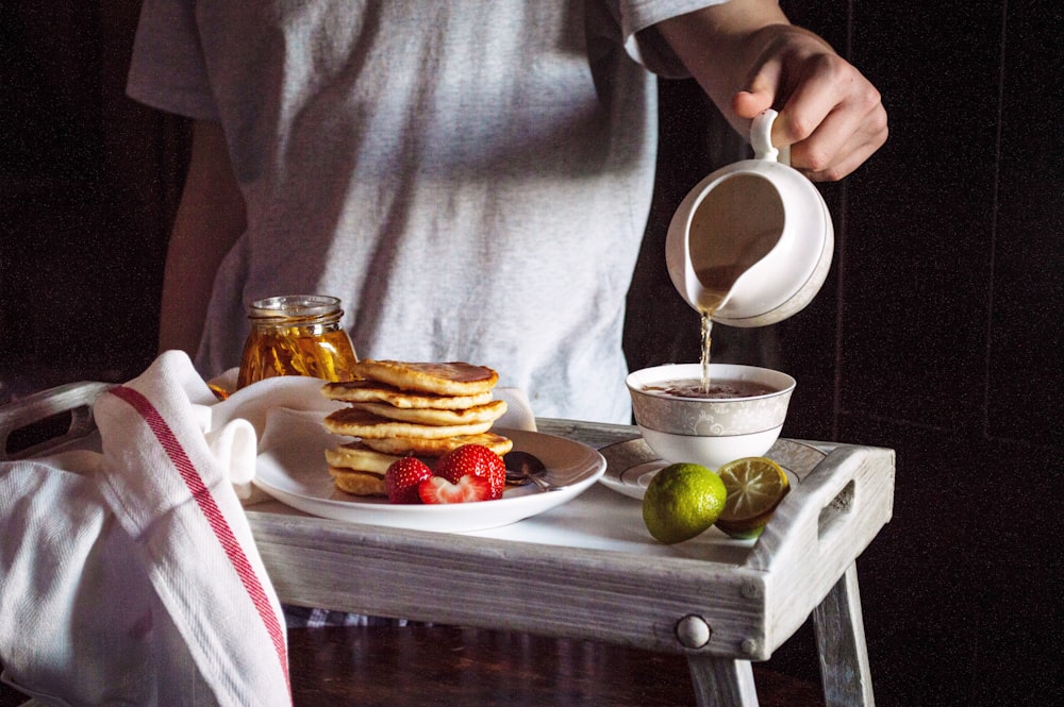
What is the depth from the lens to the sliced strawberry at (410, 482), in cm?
142.5
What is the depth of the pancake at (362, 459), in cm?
146.3
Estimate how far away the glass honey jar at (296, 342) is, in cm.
163.8
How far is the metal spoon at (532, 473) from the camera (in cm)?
149.6
